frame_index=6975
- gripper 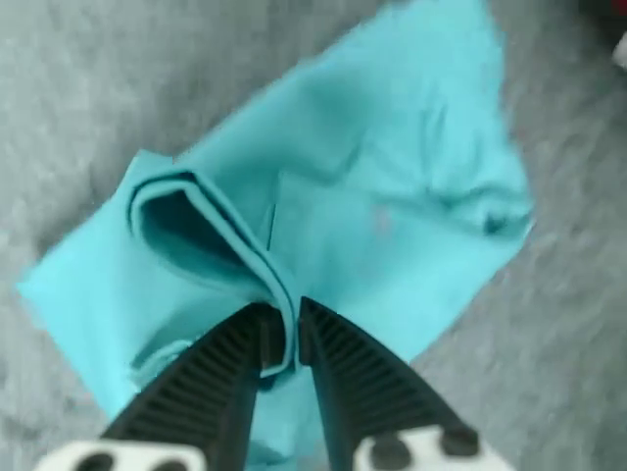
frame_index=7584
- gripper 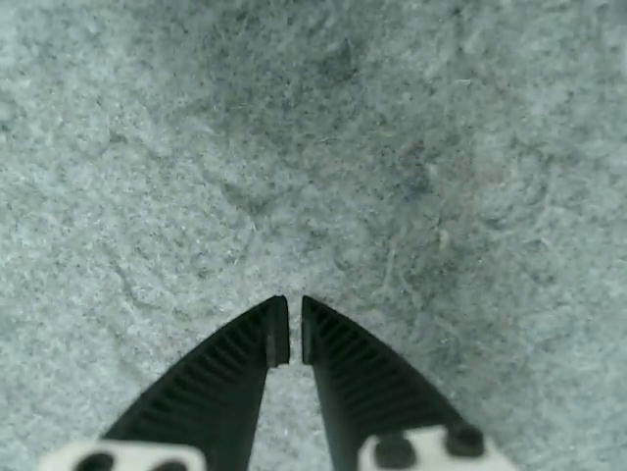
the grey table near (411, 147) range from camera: 156 millimeters
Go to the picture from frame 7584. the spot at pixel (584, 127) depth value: 154 millimeters
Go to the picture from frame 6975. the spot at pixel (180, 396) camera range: 88 millimeters
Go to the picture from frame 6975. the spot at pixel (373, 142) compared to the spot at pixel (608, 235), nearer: The spot at pixel (373, 142)
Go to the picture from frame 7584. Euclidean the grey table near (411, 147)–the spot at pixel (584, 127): 60 millimeters
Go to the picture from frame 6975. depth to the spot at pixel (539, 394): 210 millimeters
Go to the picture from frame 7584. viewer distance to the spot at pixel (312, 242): 171 millimeters
